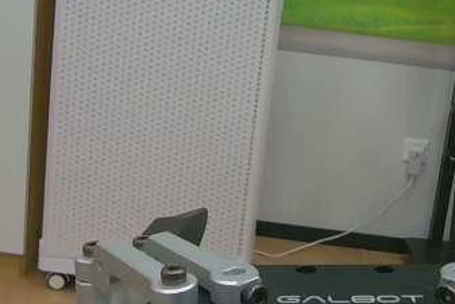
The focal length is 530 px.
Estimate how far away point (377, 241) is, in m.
1.928
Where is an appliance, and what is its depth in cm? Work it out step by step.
Pixel: (162, 83)
Edges: (52, 77), (271, 89)
Size in pixels = sqrt((271 - 52)^2 + (89 - 77)^2) = 219 px
Physical size: about 55.1 cm
Distance = focal length * physical size / size in pixels = 530 * 55.1 / 219 = 133.3 cm
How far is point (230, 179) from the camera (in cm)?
136.1
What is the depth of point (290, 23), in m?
1.800
